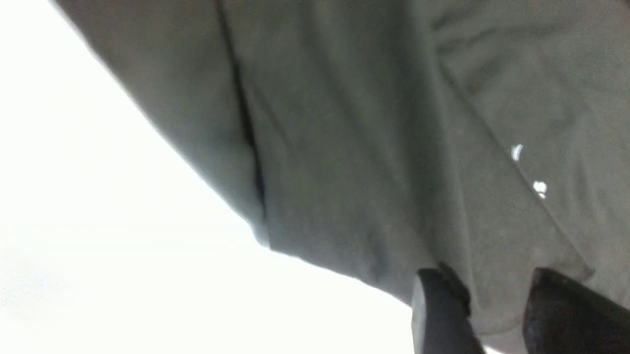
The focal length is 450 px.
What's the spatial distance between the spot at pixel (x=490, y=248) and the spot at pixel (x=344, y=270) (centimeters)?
approx. 10.4 cm
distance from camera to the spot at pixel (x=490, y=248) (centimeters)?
approx. 29.6 cm
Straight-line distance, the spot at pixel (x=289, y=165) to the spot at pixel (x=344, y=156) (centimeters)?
approx. 3.4 cm
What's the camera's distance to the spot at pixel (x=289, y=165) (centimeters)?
approx. 25.7 cm
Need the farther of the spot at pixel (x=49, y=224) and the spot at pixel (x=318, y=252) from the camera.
the spot at pixel (x=318, y=252)
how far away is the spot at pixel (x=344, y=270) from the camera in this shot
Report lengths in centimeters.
approx. 26.3 cm
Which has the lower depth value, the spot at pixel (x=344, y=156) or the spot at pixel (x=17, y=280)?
the spot at pixel (x=17, y=280)
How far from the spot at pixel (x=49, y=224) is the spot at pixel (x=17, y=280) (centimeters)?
approx. 3.0 cm
